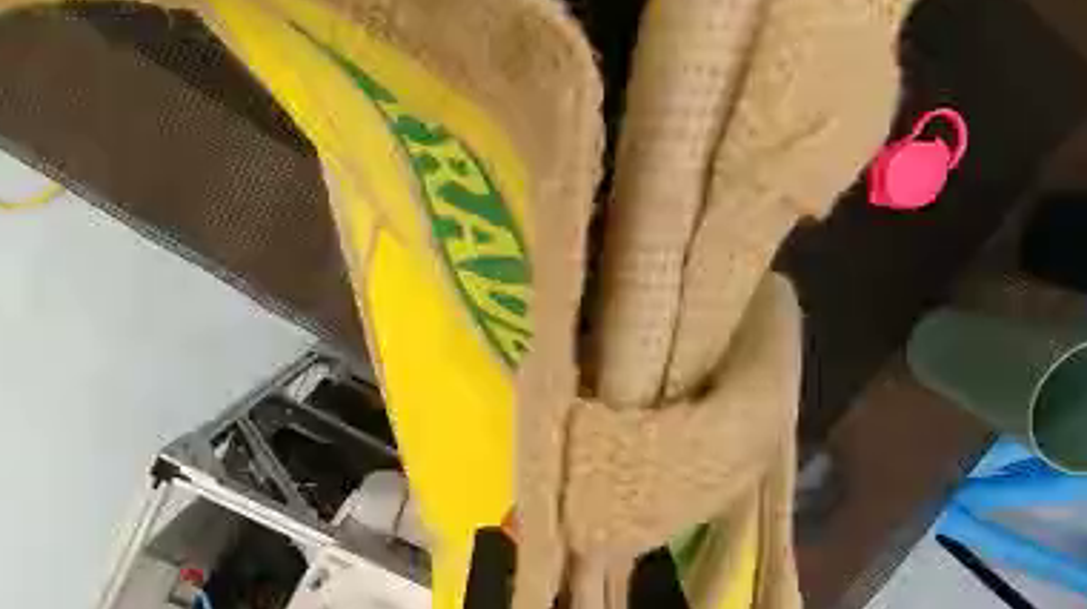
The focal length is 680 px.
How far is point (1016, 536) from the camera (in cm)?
120.5
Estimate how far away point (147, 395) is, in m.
1.209
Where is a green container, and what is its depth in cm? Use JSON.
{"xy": [1076, 393], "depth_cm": 47.2}
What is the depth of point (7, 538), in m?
1.273
